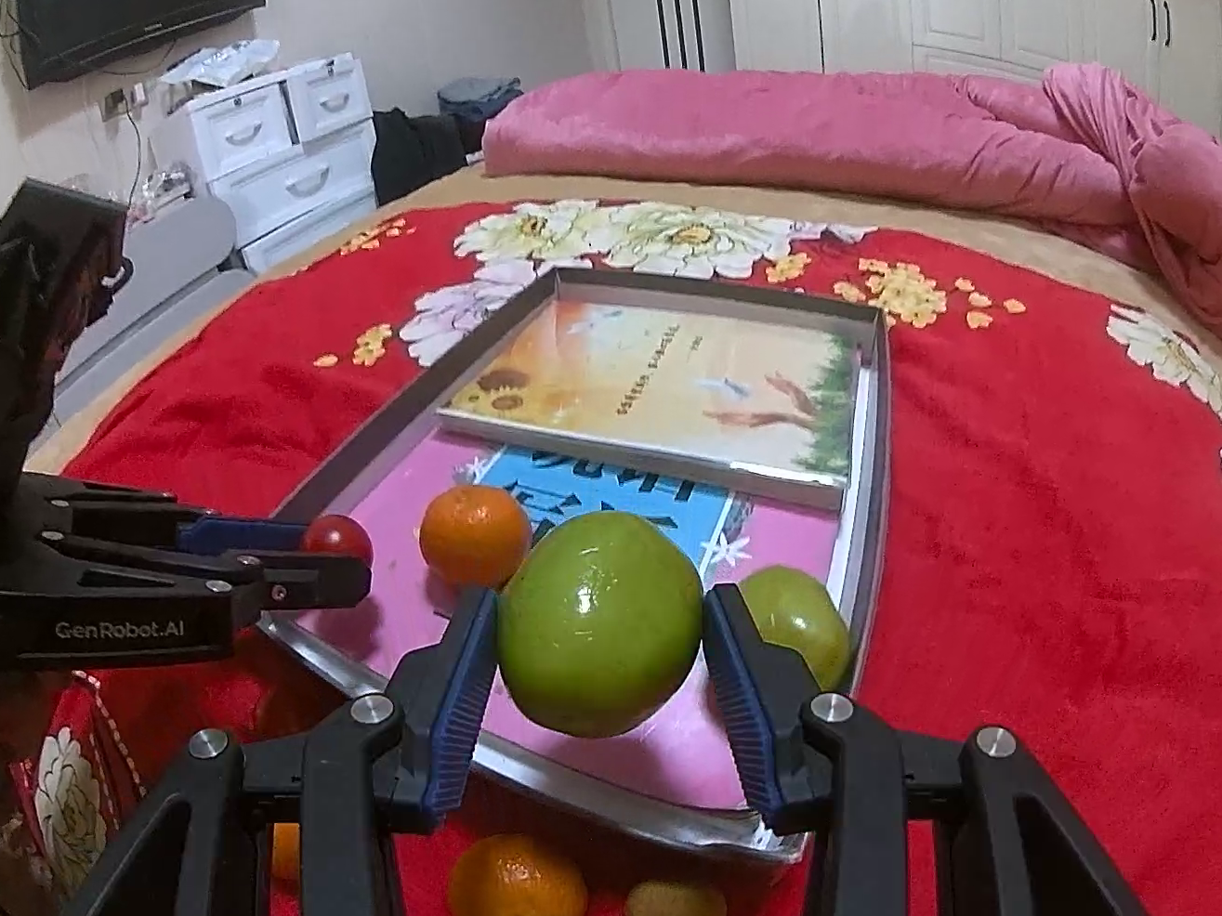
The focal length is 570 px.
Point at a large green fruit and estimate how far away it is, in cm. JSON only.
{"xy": [602, 608], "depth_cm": 10.8}
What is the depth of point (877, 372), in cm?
27.4
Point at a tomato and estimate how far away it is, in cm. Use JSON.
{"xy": [334, 532], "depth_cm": 18.6}
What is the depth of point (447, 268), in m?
0.460
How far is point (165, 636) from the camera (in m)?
0.094
